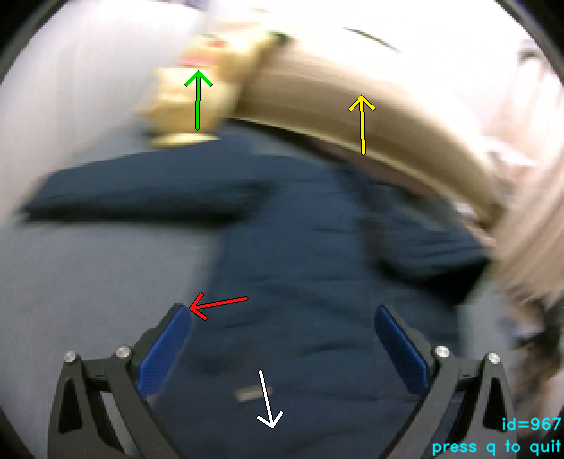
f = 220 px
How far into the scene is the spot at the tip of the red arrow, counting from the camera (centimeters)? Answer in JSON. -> {"estimate_cm": 18.6}
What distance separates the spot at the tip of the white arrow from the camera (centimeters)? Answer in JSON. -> {"estimate_cm": 12.9}
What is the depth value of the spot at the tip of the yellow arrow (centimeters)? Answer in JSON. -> {"estimate_cm": 44.6}
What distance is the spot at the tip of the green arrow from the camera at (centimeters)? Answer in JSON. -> {"estimate_cm": 30.8}
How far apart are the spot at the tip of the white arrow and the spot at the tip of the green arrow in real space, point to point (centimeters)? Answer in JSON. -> {"estimate_cm": 55.1}
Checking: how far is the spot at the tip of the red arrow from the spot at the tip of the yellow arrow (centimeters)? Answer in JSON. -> {"estimate_cm": 59.5}
